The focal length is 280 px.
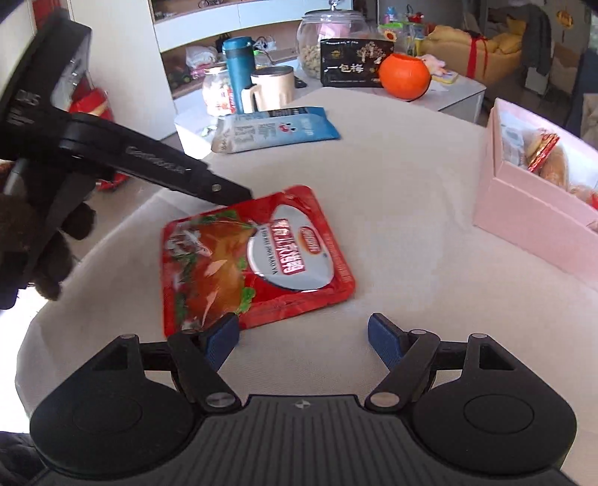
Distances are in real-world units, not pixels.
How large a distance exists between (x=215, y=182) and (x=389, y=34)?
84.9 centimetres

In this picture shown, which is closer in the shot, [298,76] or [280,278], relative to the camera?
[280,278]

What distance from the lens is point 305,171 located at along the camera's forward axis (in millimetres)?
262

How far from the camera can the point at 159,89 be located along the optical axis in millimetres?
1289

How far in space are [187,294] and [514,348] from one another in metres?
0.213

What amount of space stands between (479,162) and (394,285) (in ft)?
0.695

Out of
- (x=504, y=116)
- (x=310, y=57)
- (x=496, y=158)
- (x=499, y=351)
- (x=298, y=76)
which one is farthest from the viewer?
(x=298, y=76)

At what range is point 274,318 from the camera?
15.7cm

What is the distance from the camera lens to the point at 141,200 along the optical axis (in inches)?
45.02

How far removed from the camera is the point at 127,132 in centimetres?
9.7

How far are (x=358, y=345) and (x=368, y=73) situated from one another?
84.9cm

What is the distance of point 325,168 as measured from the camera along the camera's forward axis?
0.263 metres

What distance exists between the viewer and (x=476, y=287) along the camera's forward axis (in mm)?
168

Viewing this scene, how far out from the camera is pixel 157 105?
1347 millimetres

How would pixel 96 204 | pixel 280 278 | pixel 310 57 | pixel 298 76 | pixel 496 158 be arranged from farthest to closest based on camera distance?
pixel 96 204 → pixel 298 76 → pixel 310 57 → pixel 496 158 → pixel 280 278

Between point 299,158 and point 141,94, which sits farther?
point 141,94

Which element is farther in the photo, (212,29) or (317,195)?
(212,29)

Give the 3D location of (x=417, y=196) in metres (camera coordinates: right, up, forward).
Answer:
(0.102, 0.050, 0.230)

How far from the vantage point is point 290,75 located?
47.9cm

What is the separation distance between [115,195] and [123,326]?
1.383 m

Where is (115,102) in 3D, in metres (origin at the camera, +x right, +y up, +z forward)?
(-1.067, 0.848, 1.144)

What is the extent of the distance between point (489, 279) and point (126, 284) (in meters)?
0.277

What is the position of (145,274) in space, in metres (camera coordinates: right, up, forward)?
(-0.125, -0.018, 0.194)
